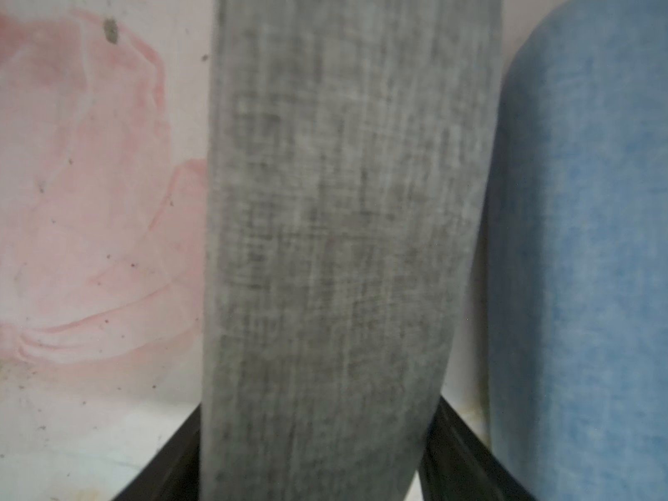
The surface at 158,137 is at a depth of 8.5 cm.
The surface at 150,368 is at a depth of 9.6 cm.
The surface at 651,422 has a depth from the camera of 6.9 cm.
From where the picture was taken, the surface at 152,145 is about 8.5 cm away.
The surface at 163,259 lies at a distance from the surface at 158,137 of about 3.6 cm.
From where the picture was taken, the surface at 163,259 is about 9.1 cm away.
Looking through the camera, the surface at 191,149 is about 8.6 cm away.
